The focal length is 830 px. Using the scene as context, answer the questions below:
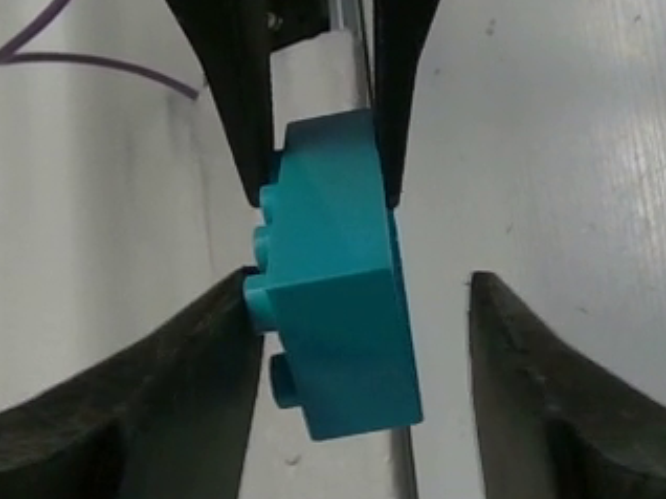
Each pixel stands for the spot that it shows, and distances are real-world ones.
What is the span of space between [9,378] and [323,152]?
24.91 inches

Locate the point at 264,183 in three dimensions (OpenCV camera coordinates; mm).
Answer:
(-13, -13, 165)

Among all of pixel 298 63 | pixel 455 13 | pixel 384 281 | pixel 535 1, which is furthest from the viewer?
pixel 298 63

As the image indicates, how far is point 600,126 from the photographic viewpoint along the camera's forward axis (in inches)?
15.90

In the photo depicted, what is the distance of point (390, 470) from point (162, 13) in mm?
392

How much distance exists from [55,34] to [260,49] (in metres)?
0.641

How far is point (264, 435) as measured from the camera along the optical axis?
1.725 feet

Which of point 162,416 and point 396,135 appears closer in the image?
point 162,416

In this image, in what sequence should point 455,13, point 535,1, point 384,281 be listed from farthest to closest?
point 455,13 → point 535,1 → point 384,281

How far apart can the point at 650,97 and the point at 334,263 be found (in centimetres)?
31.6

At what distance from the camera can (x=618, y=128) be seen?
39.8 centimetres

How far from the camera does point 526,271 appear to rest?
42.4 cm

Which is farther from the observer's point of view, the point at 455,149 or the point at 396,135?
the point at 455,149

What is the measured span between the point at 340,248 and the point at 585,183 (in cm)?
30.7

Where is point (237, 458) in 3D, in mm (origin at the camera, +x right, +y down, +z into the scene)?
(-15, 33, 134)

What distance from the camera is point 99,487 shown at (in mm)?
75

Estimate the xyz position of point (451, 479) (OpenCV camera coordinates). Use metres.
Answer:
(0.063, 0.121, 0.441)

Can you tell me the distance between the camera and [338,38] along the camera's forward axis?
1.674 ft

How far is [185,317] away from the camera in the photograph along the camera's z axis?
12.0cm

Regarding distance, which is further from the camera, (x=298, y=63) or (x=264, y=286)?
(x=298, y=63)

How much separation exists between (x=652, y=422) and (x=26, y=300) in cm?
70.0

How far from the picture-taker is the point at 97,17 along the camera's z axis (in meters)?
0.700

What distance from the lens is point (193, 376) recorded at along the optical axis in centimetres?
10.6
